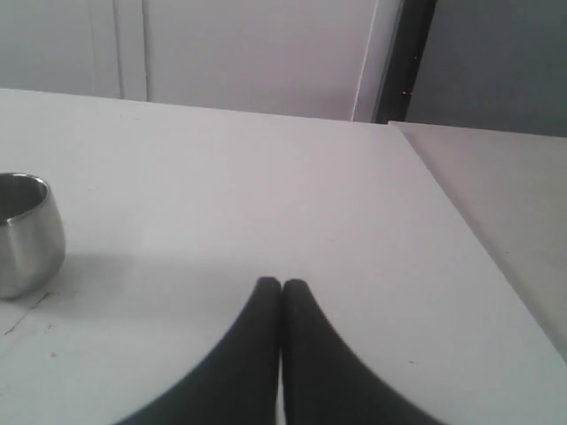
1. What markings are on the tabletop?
A few small dark specks
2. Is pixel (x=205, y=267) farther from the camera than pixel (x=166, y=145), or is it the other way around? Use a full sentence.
Looking at pixel (x=205, y=267) and pixel (x=166, y=145), the one further back is pixel (x=166, y=145).
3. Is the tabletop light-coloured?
Yes, it is.
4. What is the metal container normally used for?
Holding things
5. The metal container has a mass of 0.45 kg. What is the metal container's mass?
The metal container's mass is 0.45 kg.
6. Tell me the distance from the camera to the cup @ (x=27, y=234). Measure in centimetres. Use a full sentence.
In this image, the depth of the cup @ (x=27, y=234) is roughly 33 cm.
